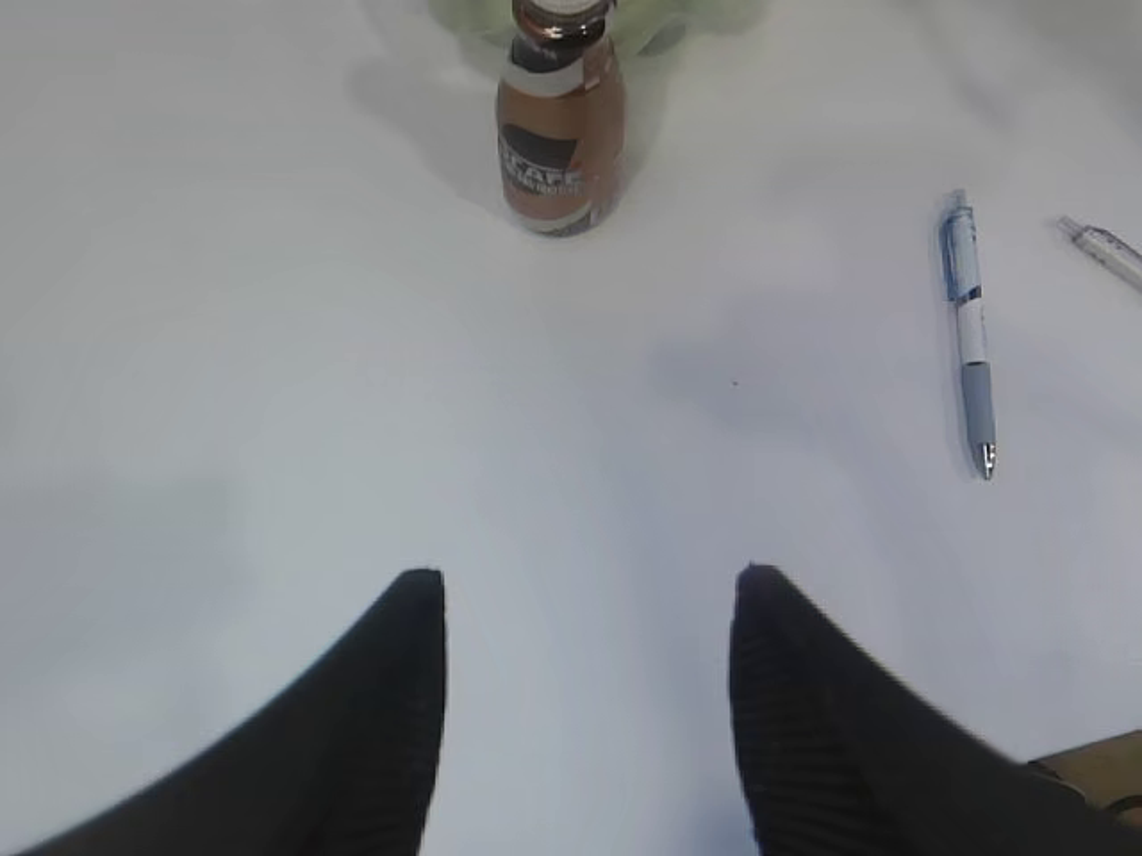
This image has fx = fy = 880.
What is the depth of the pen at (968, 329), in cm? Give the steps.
Real size: about 14.8 cm
Endpoints: (954, 195), (985, 479)
Apparent size = sqrt((985 - 954)^2 + (479 - 195)^2) = 286 px
Depth = focal length * real size / apparent size = 880 * 14.8 / 286 = 45.5 cm
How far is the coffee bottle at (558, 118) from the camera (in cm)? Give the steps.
Real size: about 5.4 cm
Endpoints: (498, 118), (625, 118)
Apparent size = 625 - 498 = 127 px
Depth = focal length * real size / apparent size = 880 * 5.4 / 127 = 37.4 cm
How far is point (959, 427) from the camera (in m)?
0.421
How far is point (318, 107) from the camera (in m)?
0.459
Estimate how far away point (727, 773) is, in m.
0.375
